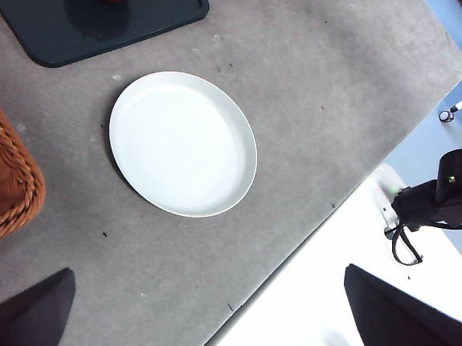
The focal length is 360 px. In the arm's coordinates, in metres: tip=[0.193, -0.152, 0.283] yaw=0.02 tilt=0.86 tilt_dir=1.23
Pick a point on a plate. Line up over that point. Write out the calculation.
Plate: pixel (182, 140)
Where the gripper would land: (107, 329)
Offset right in the picture: about 0.062 m
Offset up in the picture: about 0.217 m
Picture right, in the arm's axes = (cos(yaw), sin(yaw)) = (cos(0.02), sin(0.02)) = (1.000, 0.020)
Picture up, in the arm's axes = (-sin(yaw), cos(yaw)) = (-0.020, 1.000)
Move = offset right * picture right + offset up * picture up = 0.062 * (1.000, 0.020) + 0.217 * (-0.020, 1.000) = (0.058, 0.218) m
Target = tip + move = (0.193, -0.152) + (0.058, 0.218) = (0.251, 0.066) m
Length of the move = sqrt(0.058^2 + 0.218^2) = 0.226 m
Lined up already (within 0.02 m)? 0.226 >= 0.02, so no
